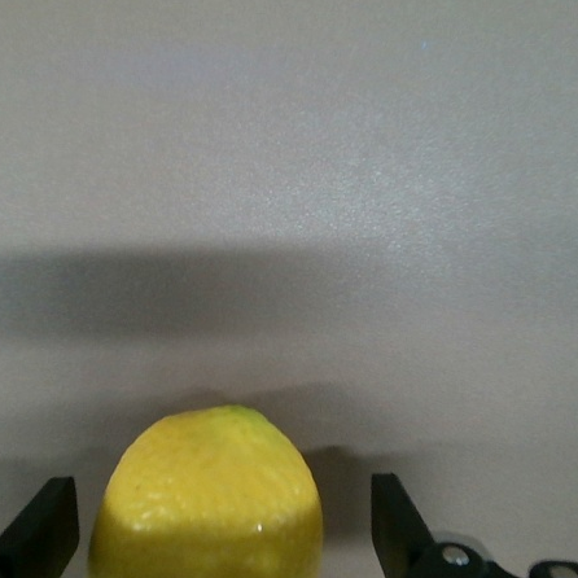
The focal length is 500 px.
**Question:** Q: how far are the fingertips from the lemon located at column 206, row 512?
**Answer:** 4.9 centimetres.

